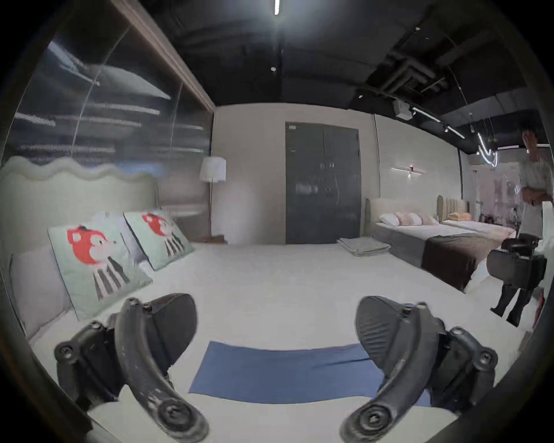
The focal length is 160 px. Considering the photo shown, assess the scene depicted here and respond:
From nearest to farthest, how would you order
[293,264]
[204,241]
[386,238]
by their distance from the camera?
[293,264], [204,241], [386,238]

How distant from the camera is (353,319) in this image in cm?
41.4

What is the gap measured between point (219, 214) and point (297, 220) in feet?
4.561

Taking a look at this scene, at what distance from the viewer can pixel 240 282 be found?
68.3 centimetres

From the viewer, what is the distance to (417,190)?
2786 mm

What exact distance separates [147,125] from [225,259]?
1.486m

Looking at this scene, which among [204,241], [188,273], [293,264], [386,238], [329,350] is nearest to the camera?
[329,350]

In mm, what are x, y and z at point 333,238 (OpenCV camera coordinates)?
(1050, 318, 2929)

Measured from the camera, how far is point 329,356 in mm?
286

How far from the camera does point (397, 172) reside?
2.750 metres

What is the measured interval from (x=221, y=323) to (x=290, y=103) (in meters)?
3.405

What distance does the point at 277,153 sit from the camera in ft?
8.965

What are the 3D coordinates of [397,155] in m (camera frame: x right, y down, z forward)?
(2.548, -1.409, 2.703)

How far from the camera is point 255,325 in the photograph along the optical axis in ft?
1.355

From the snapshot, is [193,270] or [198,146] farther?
[198,146]

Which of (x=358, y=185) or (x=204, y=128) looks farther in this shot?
(x=358, y=185)

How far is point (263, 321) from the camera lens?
0.434 metres

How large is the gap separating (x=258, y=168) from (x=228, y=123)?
44.01 inches

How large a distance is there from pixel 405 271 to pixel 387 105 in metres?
3.965

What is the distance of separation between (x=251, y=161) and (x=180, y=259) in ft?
7.376

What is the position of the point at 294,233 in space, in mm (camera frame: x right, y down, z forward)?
(300, 227, 2904)

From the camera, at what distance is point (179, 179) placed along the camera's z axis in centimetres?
180.4
